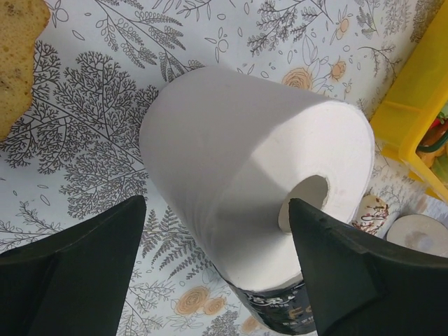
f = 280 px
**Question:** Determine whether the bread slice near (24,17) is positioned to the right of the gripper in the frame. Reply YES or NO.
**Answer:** NO

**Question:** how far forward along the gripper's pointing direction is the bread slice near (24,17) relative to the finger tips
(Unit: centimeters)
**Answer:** Close to 3.7 cm.

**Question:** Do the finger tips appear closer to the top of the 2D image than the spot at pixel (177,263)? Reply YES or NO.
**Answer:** YES.

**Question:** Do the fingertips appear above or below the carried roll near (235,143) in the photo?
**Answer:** In the photo, the fingertips are below the carried roll near (235,143).

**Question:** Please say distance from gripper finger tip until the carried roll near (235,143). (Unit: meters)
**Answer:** It's 0.049 m.

